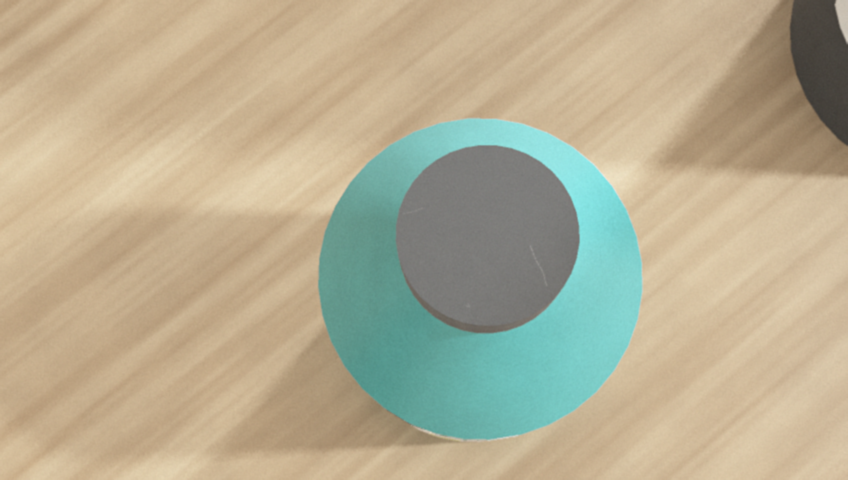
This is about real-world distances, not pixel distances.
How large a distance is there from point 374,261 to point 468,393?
3.0 centimetres

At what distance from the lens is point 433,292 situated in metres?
0.19

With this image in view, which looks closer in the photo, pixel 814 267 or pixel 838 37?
pixel 838 37

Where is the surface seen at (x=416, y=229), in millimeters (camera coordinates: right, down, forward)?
(-1, -2, 188)

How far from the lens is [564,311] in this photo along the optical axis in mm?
209

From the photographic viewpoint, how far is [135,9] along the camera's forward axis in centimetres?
35.5

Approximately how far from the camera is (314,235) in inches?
13.43

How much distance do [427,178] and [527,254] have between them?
0.02 m

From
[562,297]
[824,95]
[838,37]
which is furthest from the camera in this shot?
[824,95]

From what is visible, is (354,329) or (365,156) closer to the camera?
(354,329)

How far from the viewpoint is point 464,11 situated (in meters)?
0.35

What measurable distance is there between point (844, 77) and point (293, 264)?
164mm

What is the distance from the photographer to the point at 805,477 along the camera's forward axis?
326 millimetres

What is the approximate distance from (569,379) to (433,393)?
0.086 feet

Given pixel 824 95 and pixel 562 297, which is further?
pixel 824 95

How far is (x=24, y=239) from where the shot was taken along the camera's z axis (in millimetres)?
343

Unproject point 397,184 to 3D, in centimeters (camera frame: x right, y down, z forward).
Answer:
(-0.5, -1.1, 22.0)

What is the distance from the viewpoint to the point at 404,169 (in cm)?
22.3

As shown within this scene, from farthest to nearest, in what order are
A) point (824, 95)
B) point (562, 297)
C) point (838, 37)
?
point (824, 95) → point (838, 37) → point (562, 297)

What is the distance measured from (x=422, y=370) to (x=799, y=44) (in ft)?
0.61

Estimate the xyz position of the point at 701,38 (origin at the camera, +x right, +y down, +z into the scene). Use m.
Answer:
(0.084, -0.061, 0.350)

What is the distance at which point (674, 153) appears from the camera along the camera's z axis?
343 millimetres

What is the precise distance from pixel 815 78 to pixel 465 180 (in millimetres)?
183
